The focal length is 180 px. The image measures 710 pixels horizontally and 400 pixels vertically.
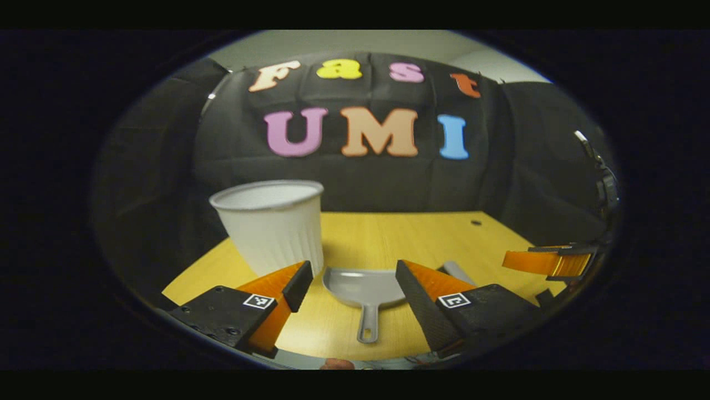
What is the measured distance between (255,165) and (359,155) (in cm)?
45.1

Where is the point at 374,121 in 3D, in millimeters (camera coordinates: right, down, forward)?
(74, -348, 606)

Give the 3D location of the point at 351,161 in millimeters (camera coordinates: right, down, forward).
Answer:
(-11, -172, 654)

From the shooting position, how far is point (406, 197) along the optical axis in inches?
26.78

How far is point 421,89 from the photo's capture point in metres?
0.55

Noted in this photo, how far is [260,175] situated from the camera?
67.8 centimetres

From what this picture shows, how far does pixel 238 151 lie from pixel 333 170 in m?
0.47

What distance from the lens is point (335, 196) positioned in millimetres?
697

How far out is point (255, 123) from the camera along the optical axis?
2.006 feet

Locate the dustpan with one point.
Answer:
[363,289]

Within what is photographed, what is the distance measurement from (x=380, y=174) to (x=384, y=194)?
3.59 inches

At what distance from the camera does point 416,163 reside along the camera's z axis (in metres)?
0.64

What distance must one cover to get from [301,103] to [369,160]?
0.39 m

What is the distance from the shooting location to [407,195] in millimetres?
677

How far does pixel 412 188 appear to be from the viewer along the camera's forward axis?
26.28 inches
